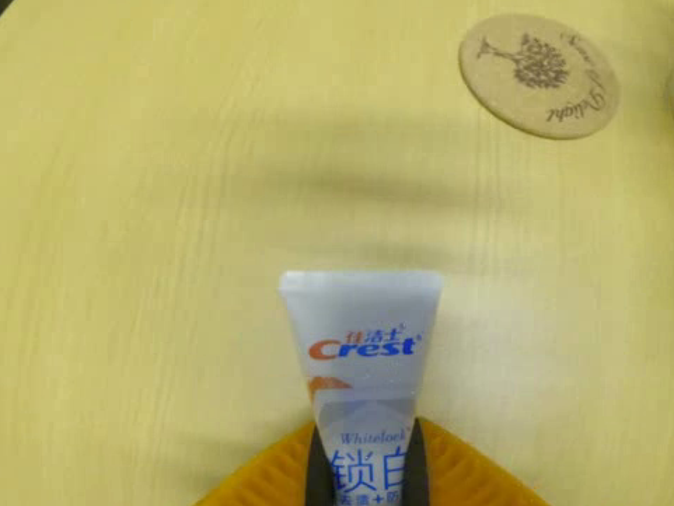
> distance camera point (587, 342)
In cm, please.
16.5 cm.
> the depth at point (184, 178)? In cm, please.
18.9 cm.
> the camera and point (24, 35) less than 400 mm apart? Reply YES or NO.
YES.
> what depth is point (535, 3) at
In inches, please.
7.9 in.
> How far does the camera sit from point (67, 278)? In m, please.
0.183 m.
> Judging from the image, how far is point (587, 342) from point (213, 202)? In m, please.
0.174 m.
